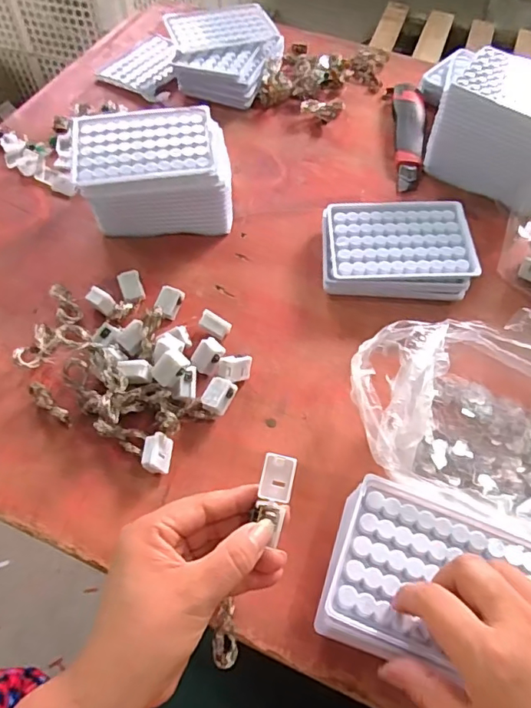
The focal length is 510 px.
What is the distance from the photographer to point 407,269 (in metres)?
0.465

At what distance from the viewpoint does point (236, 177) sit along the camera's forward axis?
0.560m

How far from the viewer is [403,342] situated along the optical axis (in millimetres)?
388

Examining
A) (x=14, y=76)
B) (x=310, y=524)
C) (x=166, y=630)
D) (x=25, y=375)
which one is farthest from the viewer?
(x=14, y=76)

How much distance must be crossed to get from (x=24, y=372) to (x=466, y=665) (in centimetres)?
37.4

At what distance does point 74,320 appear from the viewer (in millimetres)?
447

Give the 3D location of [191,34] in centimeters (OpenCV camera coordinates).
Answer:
(-9.2, -39.7, 64.0)

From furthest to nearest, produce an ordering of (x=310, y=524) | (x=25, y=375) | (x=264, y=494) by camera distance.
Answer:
(x=25, y=375)
(x=310, y=524)
(x=264, y=494)

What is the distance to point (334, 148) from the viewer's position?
1.952 ft

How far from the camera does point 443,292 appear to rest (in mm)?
472

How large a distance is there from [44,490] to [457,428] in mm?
320

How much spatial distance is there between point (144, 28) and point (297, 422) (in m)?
0.641

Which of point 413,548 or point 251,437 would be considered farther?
point 251,437

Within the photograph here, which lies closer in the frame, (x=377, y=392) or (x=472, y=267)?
(x=377, y=392)

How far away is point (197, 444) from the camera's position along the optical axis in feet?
1.318

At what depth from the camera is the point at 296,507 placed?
1.235 feet

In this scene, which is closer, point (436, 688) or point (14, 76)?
point (436, 688)

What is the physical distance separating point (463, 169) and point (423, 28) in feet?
4.300

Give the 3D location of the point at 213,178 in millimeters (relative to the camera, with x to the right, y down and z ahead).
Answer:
(-47, -160, 469)

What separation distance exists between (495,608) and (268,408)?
0.699 ft

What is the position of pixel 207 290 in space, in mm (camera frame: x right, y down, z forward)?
(-54, -59, 481)

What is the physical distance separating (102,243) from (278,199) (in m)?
0.189

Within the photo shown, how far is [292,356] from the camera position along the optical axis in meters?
0.446
